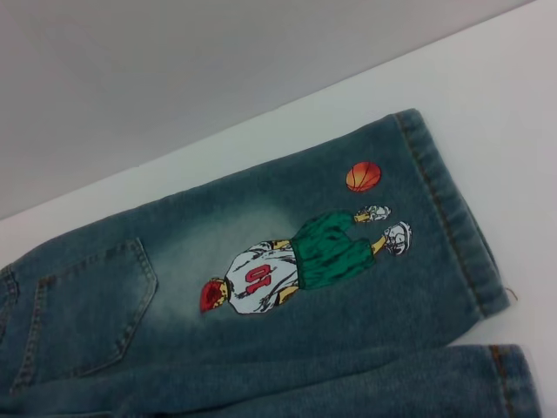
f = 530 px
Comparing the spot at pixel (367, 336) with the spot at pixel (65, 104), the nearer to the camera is the spot at pixel (367, 336).
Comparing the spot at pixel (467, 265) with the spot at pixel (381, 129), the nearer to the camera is the spot at pixel (467, 265).
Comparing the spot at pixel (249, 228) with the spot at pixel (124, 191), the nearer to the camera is the spot at pixel (249, 228).
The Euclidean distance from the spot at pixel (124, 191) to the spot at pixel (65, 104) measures 103 millimeters.
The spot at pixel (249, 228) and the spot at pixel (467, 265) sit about 175 millimeters from each other.
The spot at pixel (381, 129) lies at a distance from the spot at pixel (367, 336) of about 173 millimeters.
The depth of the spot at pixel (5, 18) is 423 millimeters.
